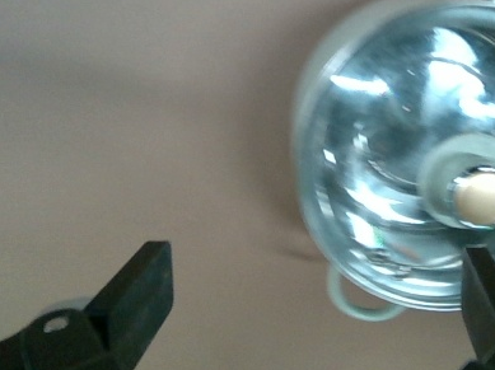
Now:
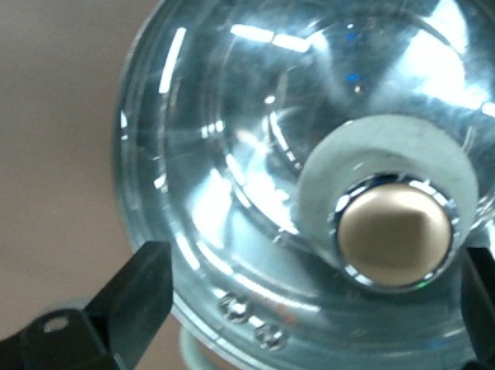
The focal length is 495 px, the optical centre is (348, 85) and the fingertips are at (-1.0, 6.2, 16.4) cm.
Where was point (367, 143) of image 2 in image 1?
[457, 150]
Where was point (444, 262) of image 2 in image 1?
out of view
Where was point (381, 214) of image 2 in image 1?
[478, 189]
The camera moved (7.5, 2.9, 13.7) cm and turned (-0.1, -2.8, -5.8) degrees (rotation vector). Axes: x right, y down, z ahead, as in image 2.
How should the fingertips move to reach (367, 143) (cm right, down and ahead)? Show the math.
In image 1: (457, 150)
Lens distortion: small
With the camera's turn undone = (457, 150) rotated by (0.1, 2.8, 5.8) degrees = (475, 162)
Parallax in x = 475 - 367 = 108 px
Pixels from centre = 475 - 348 = 127 px
Depth = (focal length * move right - pixels from centre * move ahead) / parallax = (495 * 7.5 - 127 * 13.7) / 108 = (3712.5 - 1739.9) / 108 = 1972.6 / 108 = 18.3 cm
Right of the camera = (x - centre x) * depth / focal length = (367 - 348) * 18.3 / 495 = 0.7 cm
Down from the camera = (y - centre y) * depth / focal length = (143 - 85) * 18.3 / 495 = 2.1 cm
From the fingertips = (right, down, depth) - fingertips = (0.7, 2.1, 18.3) - (-1.0, 6.2, 16.4) = (1.7, -4.1, 1.9) cm
Between the fingers? no
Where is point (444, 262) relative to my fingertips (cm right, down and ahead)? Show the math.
In image 1: out of view, so can't triangulate
Depth: about 16.4 cm
Right of the camera = (x - centre x) * depth / focal length = (444 - 348) * 16.4 / 495 = 3.2 cm
Down from the camera = (y - centre y) * depth / focal length = (262 - 85) * 16.4 / 495 = 5.9 cm
From the fingertips = (right, down, depth) - fingertips = (3.2, 5.9, 16.4) - (-1.0, 6.2, 16.4) = (4.2, -0.3, 0.0) cm
Between the fingers? maybe
